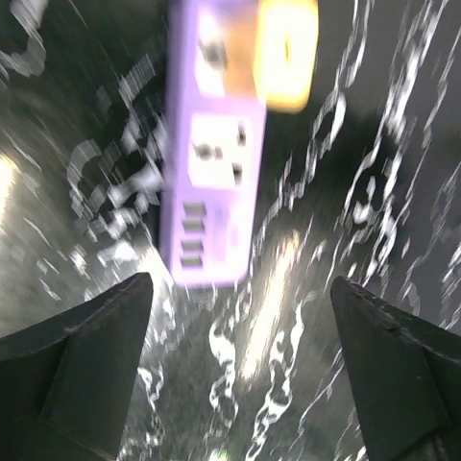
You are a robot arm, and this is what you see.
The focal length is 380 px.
The Euclidean distance from the gripper fingertips to the yellow plug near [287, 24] is 11.0 centimeters.
The Euclidean distance from the gripper fingertips to the purple socket strip is 9.3 centimeters.
